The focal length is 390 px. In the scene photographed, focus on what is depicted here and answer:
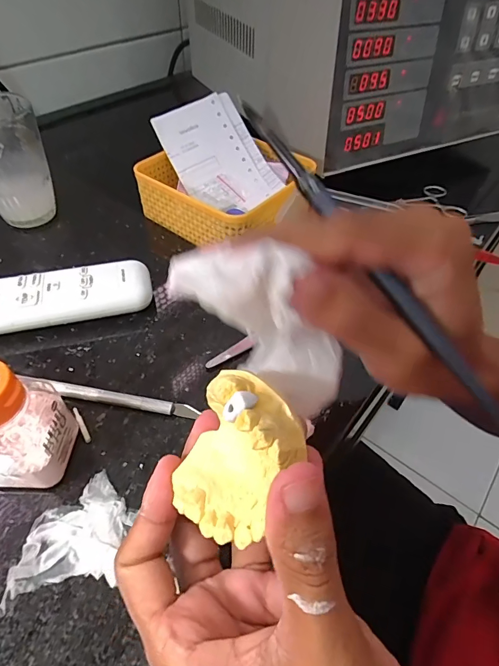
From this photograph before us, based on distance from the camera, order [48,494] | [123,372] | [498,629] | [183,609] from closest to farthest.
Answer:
[183,609]
[48,494]
[123,372]
[498,629]

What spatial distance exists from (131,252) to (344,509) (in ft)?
1.287

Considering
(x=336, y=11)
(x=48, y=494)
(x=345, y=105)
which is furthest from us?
(x=345, y=105)

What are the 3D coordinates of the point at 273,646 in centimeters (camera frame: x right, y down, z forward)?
(0.7, 9.6, 11.8)

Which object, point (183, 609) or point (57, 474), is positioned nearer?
point (183, 609)

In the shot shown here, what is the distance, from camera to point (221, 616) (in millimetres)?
142

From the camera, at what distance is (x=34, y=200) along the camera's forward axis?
35.9cm

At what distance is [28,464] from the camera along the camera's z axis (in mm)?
200

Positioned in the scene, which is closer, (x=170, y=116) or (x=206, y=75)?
(x=170, y=116)

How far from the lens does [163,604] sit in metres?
0.141

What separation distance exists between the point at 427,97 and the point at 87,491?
20.10 inches

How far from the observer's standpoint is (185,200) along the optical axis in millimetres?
338

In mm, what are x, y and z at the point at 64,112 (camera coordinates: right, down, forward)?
(-268, -319, 585)

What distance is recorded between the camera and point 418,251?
14.6 centimetres

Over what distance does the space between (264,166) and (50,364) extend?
27.0 centimetres

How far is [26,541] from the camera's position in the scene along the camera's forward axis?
0.193 metres

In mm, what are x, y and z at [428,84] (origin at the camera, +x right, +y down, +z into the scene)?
(199, -275, 434)

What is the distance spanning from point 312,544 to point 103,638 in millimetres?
127

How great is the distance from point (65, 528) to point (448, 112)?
0.563 m

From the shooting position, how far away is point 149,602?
0.141 meters

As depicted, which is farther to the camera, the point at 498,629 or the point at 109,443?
the point at 498,629

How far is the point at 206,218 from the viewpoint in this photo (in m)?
0.335

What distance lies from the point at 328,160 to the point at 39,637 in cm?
44.9
